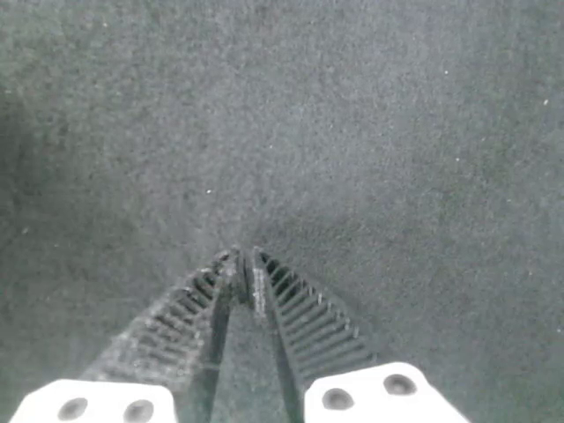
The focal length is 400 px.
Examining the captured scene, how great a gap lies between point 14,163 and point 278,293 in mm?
96

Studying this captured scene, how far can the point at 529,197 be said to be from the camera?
13.8cm

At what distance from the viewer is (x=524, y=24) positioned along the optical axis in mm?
133

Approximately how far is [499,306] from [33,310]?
0.522 ft

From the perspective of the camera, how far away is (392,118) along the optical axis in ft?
0.439

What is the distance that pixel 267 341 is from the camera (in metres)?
0.135

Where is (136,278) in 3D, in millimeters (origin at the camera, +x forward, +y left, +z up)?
(134, 47, -24)

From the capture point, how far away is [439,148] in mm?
135

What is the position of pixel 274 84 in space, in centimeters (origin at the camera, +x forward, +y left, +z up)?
(13.1, 0.1, 4.0)

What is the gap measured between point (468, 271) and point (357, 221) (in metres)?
0.043

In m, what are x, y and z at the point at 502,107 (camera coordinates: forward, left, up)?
(0.135, -0.076, 0.033)

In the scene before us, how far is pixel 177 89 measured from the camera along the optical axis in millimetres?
130

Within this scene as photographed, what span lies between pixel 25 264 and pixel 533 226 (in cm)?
17.2

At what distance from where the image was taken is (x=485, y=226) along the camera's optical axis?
138 millimetres

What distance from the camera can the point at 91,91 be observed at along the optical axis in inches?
5.09

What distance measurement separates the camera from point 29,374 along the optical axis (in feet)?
0.444

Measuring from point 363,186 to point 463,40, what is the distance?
0.191 ft

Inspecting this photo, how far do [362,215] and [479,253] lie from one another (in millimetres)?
43
